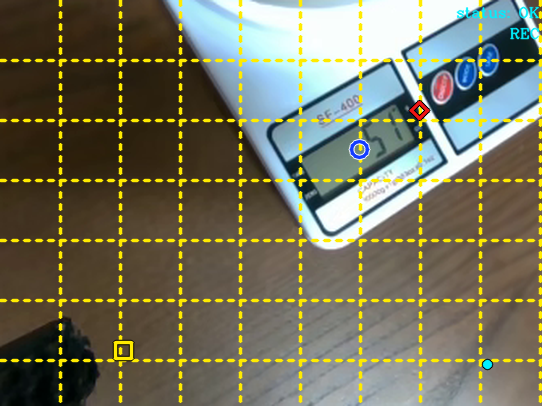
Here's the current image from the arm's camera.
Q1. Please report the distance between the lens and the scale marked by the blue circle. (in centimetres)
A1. 22.9

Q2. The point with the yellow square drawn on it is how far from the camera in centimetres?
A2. 22.3

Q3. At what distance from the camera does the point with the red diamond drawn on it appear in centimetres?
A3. 23.4

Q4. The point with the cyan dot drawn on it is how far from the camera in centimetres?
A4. 24.3

